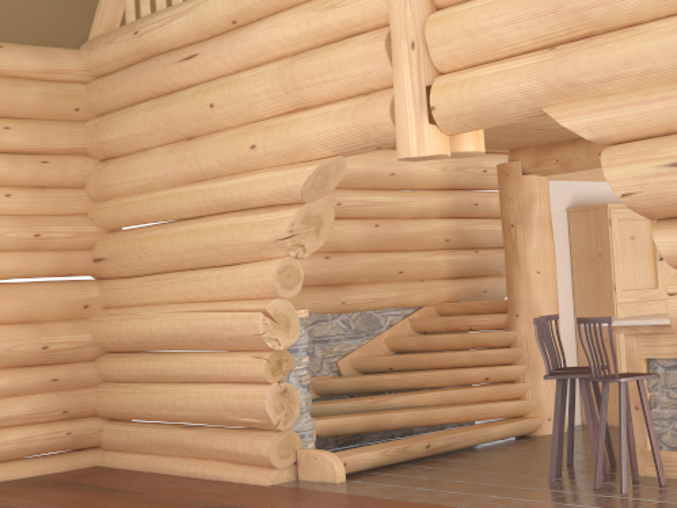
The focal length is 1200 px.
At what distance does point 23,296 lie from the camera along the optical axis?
12615 millimetres

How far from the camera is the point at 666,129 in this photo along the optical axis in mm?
7310

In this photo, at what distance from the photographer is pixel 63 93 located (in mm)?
12907

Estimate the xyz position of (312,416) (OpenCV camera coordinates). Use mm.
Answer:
(-248, 1585, 11814)

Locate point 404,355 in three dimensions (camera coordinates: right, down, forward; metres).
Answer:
(0.71, 1.08, 12.84)

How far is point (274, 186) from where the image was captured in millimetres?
10415

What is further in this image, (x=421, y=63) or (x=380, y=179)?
(x=380, y=179)

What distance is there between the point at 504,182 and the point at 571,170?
0.81 metres

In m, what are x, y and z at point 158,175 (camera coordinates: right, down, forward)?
(-1.73, -0.75, 11.91)

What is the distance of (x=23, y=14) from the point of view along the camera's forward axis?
41.3 feet

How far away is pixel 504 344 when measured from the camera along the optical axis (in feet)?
41.9

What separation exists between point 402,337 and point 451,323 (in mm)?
562

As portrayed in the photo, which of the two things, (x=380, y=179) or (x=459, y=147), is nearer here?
(x=459, y=147)

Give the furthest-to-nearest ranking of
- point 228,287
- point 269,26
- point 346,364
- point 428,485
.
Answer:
point 346,364
point 228,287
point 269,26
point 428,485

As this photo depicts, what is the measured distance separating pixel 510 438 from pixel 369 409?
1612 millimetres

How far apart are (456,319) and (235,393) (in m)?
3.13

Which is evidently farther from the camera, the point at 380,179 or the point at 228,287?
the point at 380,179

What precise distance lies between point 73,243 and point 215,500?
158 inches

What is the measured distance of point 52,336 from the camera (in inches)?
499

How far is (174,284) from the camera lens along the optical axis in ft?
39.2

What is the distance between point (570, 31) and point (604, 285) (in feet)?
17.9

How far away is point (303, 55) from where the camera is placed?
10.1 m

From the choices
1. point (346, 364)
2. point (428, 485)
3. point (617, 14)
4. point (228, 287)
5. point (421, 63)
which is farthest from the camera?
point (346, 364)
